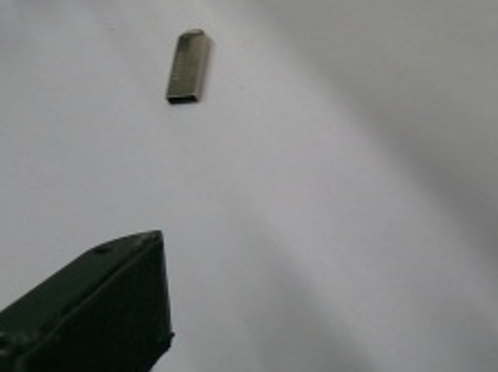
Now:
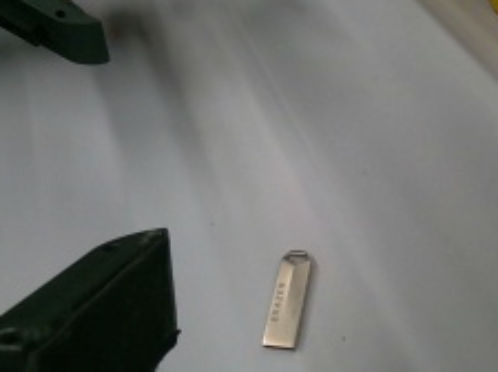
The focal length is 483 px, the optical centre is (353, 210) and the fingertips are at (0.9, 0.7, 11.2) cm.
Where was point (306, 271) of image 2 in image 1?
[202, 44]
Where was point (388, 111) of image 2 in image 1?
out of view
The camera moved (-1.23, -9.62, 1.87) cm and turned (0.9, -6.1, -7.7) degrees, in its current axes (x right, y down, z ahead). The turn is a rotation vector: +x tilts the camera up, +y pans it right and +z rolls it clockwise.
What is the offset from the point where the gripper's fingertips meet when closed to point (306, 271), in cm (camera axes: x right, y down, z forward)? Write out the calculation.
In image 1: (202, 44)
Lens distortion: small
Without the rotation = (202, 44) rotated by (-0.9, 6.1, 7.7) degrees = (279, 42)
Disparity in y = 42 - 271 = -229 px
Pixels from centre = 42 - 210 = -168 px
Depth = (focal length · move down - pixels from centre · move ahead) / disparity = (483 · (-9.62) - (-168) · 1.87) / (-229) = (-4646.46 - (-314.16)) / (-229) = -4332.3 / (-229) = 18.9 cm
Right of the camera = (x - centre x) · depth / focal length = (306 - 353) · 18.9 / 483 = -1.8 cm
Down from the camera = (y - centre y) · depth / focal length = (271 - 210) · 18.9 / 483 = 2.4 cm
From the fingertips = (right, down, depth) - fingertips = (-1.8, 2.4, 18.9) - (0.9, 0.7, 11.2) = (-2.7, 1.7, 7.7) cm
Would closing now pinch that exact spot? no
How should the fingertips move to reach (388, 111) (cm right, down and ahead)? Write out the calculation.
In image 1: out of view, so can't triangulate
Estimated depth ≈ 22.9 cm
Right of the camera = (x - centre x) · depth / focal length = (388 - 353) · 22.9 / 483 = 1.7 cm
Down from the camera = (y - centre y) · depth / focal length = (111 - 210) · 22.9 / 483 = -4.7 cm
From the fingertips = (right, down, depth) - fingertips = (1.7, -4.7, 22.9) - (0.9, 0.7, 11.2) = (0.8, -5.4, 11.7) cm
Would closing now pinch that exact spot? no
